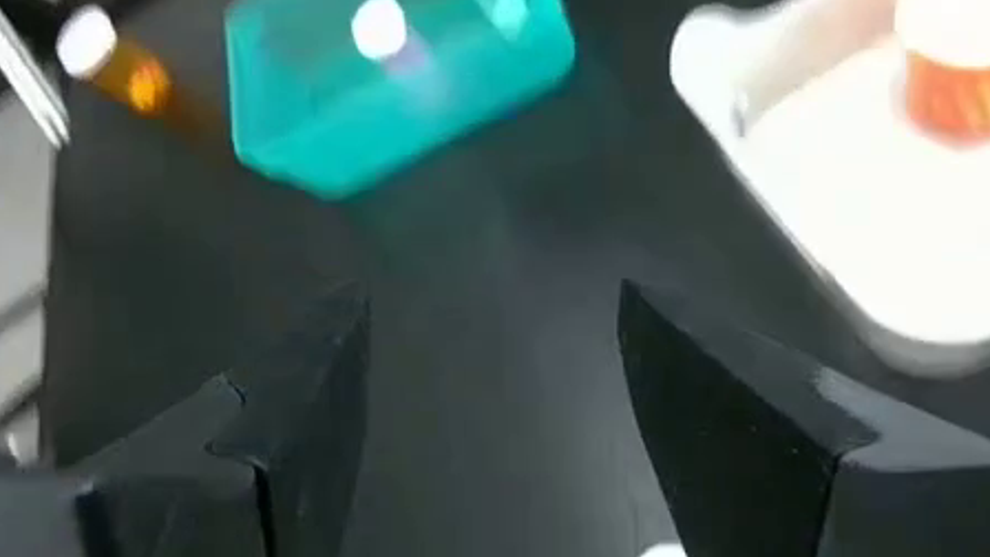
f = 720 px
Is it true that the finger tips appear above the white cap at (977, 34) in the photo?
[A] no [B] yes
[A] no
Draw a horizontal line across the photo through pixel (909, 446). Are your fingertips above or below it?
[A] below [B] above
[B] above
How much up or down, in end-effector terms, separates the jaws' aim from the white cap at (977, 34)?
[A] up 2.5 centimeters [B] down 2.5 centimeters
[A] up 2.5 centimeters
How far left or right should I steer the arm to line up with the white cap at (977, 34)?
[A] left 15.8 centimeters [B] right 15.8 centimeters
[B] right 15.8 centimeters
